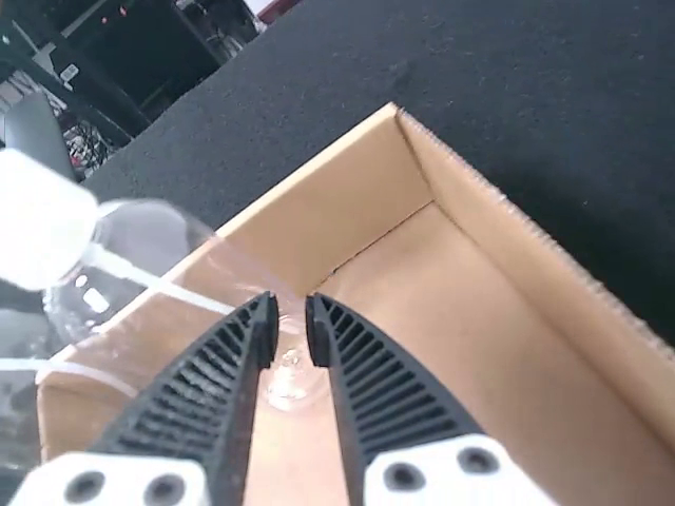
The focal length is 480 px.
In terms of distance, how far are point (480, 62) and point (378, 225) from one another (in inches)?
3.28

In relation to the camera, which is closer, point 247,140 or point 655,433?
point 655,433

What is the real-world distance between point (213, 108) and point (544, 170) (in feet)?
0.58

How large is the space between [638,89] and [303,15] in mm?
173

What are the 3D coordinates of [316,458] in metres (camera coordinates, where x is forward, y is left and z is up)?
(0.162, 0.005, -0.071)

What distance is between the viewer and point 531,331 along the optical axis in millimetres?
146

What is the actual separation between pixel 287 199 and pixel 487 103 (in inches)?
3.63

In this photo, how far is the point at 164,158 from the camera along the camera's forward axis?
26.3 cm

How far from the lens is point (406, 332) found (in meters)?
0.16

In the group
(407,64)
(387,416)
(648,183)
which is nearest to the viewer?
(387,416)

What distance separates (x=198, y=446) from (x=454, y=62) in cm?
18.0

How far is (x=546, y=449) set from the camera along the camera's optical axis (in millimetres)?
132

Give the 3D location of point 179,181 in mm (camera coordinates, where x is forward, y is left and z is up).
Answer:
(250, 79, 34)

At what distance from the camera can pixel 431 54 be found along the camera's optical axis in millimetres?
210

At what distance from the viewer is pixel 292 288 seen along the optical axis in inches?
7.15

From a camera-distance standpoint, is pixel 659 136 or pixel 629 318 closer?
pixel 629 318

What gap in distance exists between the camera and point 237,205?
0.739 feet

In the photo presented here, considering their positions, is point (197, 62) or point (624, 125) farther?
point (197, 62)

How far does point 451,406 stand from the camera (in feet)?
0.30

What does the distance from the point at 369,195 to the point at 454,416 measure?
3.49 inches

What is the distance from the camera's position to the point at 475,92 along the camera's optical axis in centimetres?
19.2

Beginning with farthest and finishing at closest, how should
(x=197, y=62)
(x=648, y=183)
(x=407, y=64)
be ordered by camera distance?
(x=197, y=62) > (x=407, y=64) > (x=648, y=183)

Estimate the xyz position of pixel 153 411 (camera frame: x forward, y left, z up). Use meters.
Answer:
(0.089, 0.033, -0.031)
